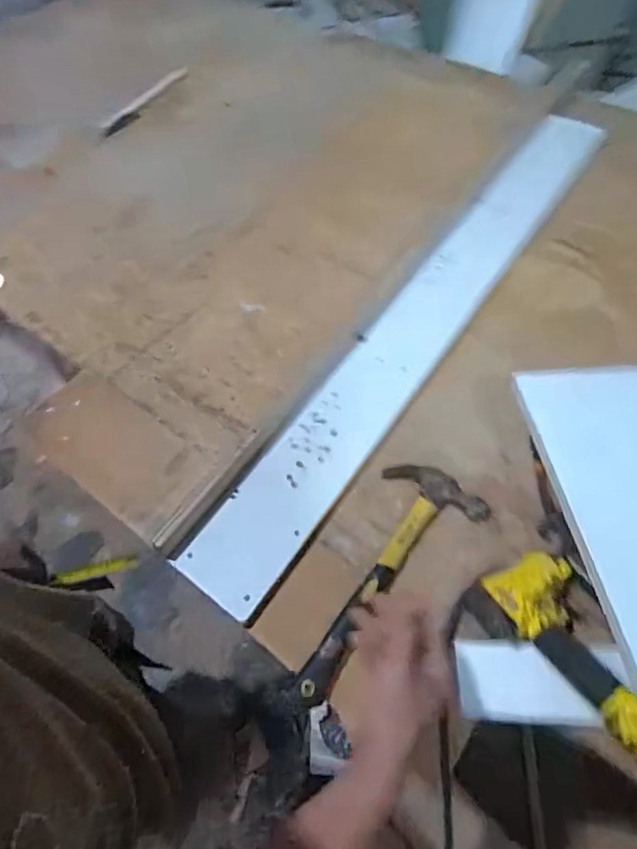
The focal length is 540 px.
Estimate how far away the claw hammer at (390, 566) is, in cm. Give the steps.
Edge pixels: (485, 501), (301, 707)
Real span across the line of sight ≈ 33.5 cm
Span in the image = √((485 − 301)² + (707 − 501)²) = 276 px
Distance = focal length × real span ÷ span in the image = 540 × 33.5 ÷ 276 = 65.5 cm
